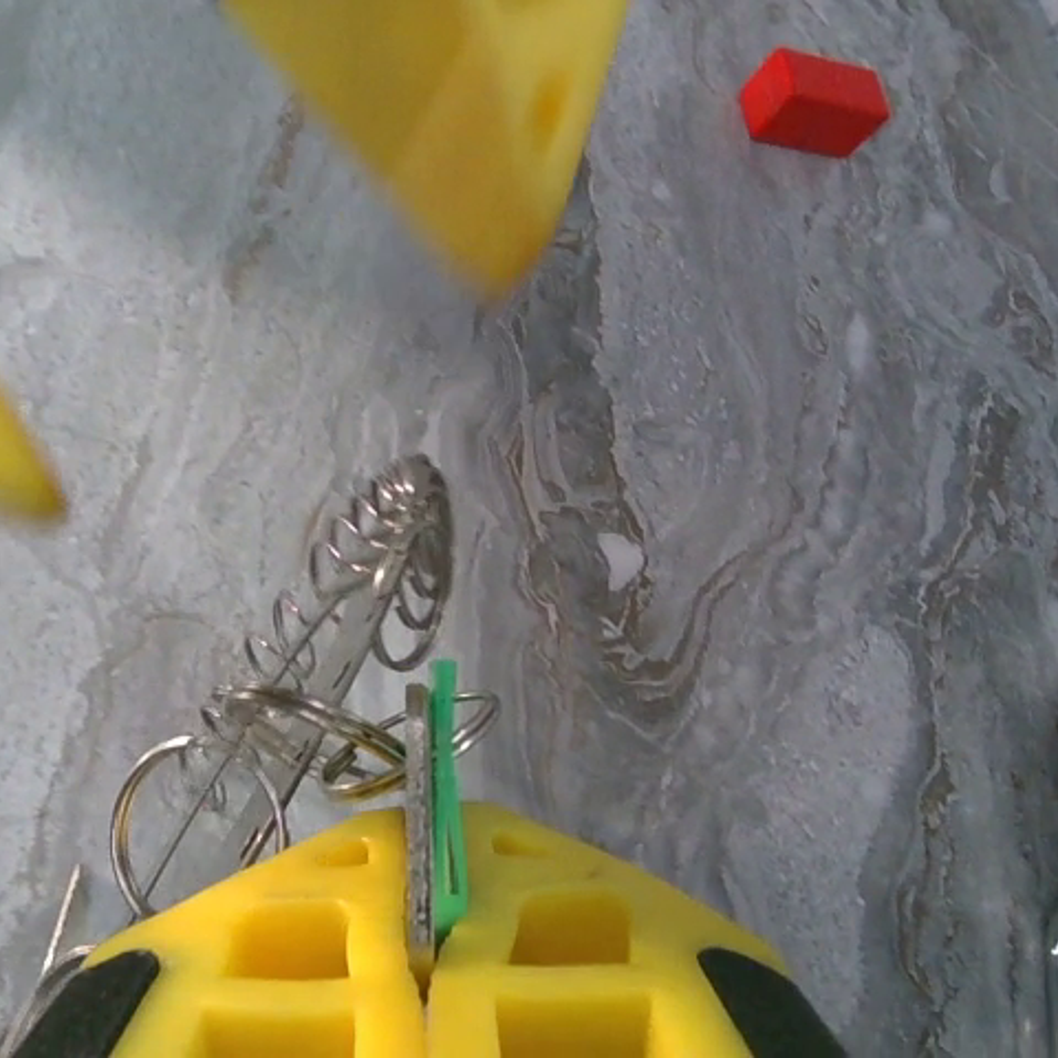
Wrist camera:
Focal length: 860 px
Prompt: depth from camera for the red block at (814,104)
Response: It's about 39.5 cm away.

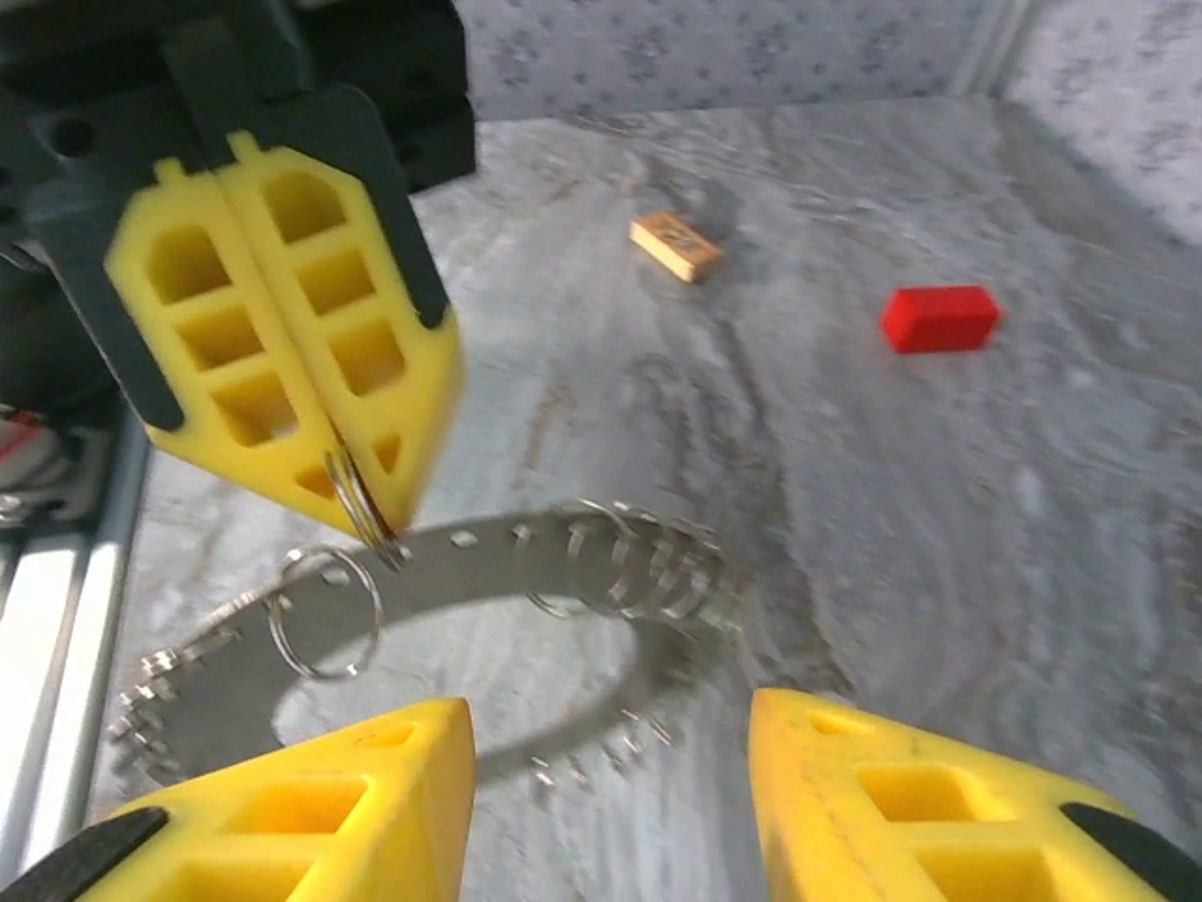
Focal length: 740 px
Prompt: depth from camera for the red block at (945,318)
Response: It's about 43.8 cm away.

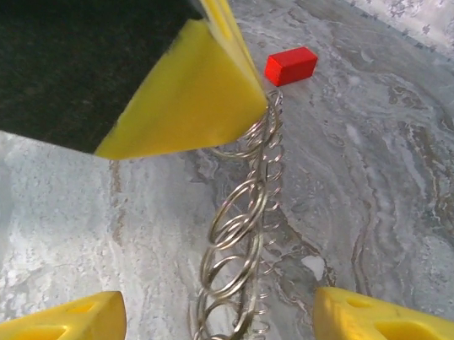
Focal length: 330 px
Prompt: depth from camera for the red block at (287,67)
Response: It's about 40.5 cm away.

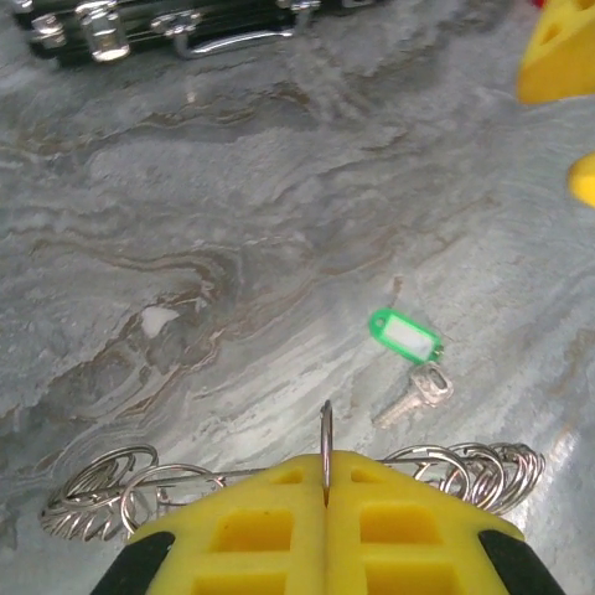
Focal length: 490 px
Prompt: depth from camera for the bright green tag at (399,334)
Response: It's about 30.0 cm away.

